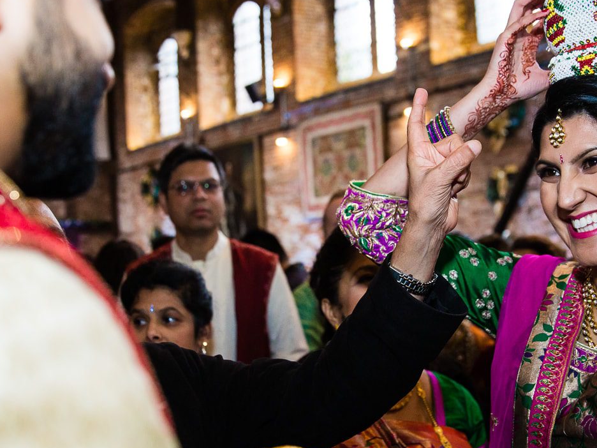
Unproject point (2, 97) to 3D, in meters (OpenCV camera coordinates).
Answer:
(-0.28, -0.12, 0.72)

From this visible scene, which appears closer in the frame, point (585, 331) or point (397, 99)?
point (585, 331)

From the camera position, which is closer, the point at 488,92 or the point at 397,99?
the point at 488,92

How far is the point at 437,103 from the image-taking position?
33.4ft

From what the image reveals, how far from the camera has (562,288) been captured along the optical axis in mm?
1865

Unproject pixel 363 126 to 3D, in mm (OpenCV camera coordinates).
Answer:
(991, -1467, 11348)

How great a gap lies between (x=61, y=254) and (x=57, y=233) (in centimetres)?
48

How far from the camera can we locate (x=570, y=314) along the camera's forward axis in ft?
5.85

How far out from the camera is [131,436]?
0.54 meters

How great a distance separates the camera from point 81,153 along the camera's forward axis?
82 centimetres

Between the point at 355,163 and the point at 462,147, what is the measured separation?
989 cm

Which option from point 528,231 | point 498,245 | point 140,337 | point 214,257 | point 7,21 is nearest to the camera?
point 7,21

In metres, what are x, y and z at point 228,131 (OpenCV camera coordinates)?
(-1.30, -1.73, 14.14)

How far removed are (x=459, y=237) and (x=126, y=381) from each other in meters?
1.69

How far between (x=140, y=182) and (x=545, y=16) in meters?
15.4

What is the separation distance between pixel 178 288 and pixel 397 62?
8.88m

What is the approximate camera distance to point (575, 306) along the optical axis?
1.79 meters

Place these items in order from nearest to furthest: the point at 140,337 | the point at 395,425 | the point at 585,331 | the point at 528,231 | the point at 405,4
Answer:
1. the point at 585,331
2. the point at 395,425
3. the point at 140,337
4. the point at 528,231
5. the point at 405,4

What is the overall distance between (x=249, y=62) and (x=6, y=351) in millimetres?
14221

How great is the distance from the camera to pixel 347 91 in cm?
1184

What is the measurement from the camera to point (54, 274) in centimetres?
58

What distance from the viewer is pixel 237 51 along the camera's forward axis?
1464cm
